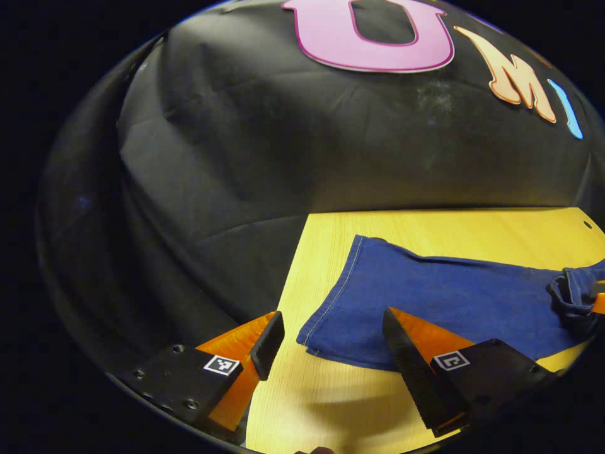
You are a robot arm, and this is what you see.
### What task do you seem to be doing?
You seem to be handling or folding a blue garment on the table.

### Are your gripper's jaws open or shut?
Your gripper's jaws are open.

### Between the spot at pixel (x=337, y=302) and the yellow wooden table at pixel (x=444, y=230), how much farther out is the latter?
0.080 meters.

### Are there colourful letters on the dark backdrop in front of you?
Yes, there are colourful letters on the dark backdrop.

